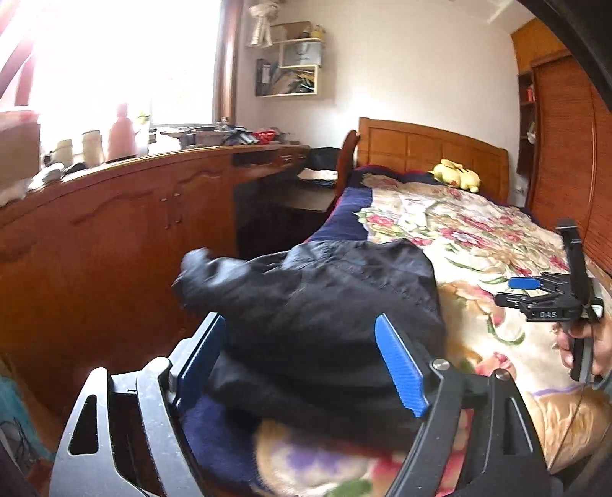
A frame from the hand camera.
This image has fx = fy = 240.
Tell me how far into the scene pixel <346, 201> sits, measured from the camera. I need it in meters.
1.014m.
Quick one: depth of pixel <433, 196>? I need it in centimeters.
129.8cm.
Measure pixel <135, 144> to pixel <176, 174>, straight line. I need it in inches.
10.4in.
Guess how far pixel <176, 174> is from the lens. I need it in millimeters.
623mm.
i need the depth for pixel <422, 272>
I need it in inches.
12.6in.
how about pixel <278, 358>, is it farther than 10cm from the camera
Yes.
